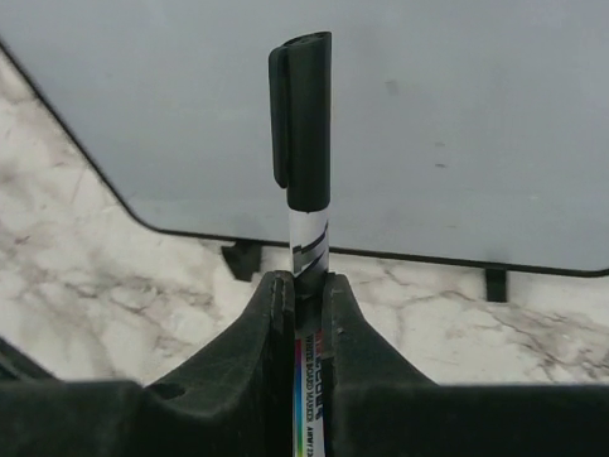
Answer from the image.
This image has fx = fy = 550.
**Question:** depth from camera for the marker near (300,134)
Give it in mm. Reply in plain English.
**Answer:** From the viewpoint of this photo, the marker near (300,134) is 127mm away.

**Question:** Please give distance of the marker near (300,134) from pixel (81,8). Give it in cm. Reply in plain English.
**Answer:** The marker near (300,134) and pixel (81,8) sit about 15cm from each other.

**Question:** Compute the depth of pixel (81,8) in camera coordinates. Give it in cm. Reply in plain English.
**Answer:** The estimated depth of pixel (81,8) from the camera is 23cm.

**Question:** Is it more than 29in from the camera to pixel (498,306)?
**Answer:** no

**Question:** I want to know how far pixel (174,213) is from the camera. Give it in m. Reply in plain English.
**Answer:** Measured from the camera, pixel (174,213) is 0.35m away.

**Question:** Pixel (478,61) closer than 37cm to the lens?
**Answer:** yes

